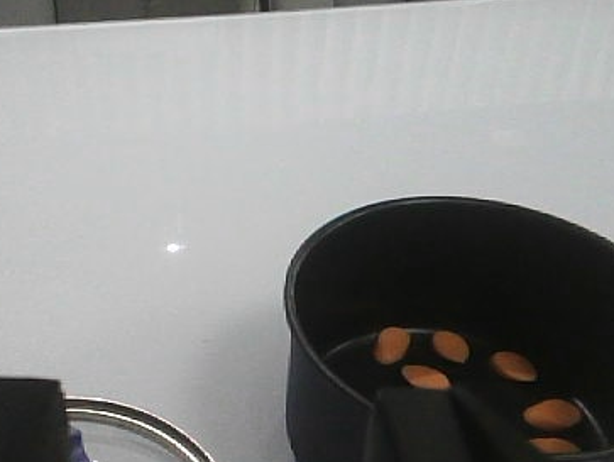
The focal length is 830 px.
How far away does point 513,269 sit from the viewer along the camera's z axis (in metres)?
0.433

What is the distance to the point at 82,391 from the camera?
422mm

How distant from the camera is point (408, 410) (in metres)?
0.104

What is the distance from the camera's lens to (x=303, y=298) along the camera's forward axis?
0.394 metres

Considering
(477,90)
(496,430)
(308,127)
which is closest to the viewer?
(496,430)

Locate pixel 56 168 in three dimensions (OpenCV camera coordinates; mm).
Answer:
(-185, -46, 599)

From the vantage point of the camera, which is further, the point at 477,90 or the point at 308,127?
the point at 477,90

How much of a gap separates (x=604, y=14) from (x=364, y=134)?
1.322ft

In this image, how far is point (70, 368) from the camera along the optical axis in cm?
43.4

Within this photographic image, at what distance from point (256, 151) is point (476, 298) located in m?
0.249

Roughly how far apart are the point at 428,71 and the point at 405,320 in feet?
1.239

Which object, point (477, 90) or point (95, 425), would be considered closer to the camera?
point (95, 425)

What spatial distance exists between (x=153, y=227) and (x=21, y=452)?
46.5 cm

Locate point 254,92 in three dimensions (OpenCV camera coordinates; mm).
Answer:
(-46, -121, 727)

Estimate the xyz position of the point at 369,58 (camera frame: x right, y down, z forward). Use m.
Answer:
(0.059, -0.164, 0.804)

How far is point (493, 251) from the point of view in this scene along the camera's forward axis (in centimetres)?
43.3

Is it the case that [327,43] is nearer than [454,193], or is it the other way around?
[454,193]

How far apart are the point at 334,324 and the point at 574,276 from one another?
0.119 meters

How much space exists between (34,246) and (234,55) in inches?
13.36

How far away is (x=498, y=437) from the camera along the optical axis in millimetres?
94

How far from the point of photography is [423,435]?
0.099 metres

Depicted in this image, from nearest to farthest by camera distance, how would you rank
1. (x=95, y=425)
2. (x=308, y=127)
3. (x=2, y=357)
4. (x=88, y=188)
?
(x=95, y=425), (x=2, y=357), (x=88, y=188), (x=308, y=127)

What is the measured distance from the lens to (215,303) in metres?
0.487
